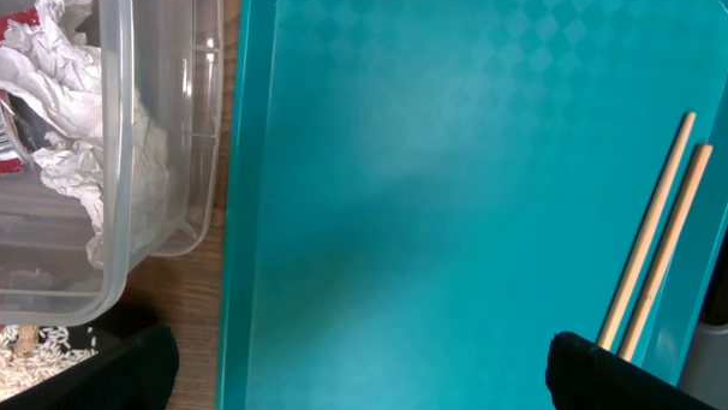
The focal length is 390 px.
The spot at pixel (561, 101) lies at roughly 23.2 cm from the camera.
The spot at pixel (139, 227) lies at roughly 18.6 cm from the camera.
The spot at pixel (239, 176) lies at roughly 21.9 cm from the camera.
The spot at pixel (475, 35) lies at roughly 22.3 cm from the camera.
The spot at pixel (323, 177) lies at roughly 23.3 cm from the camera.
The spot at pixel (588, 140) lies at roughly 23.8 cm from the camera.
